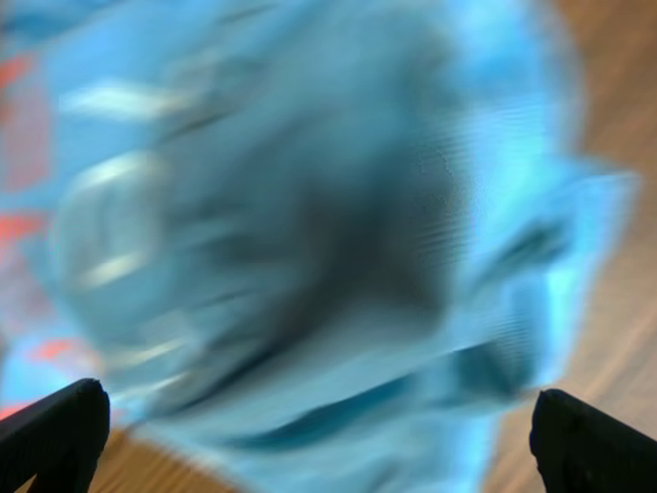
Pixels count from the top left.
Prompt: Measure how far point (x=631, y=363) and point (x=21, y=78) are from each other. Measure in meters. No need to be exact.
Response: Roughly 0.29m

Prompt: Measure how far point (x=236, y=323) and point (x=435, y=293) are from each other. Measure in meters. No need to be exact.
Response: Roughly 0.09m

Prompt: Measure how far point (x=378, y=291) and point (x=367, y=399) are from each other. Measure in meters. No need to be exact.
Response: Roughly 0.05m

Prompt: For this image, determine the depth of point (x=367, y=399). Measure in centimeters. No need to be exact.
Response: Roughly 20cm

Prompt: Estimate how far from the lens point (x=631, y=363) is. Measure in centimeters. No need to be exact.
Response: Roughly 21cm

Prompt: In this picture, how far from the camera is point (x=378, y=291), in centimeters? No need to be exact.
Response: Roughly 19cm

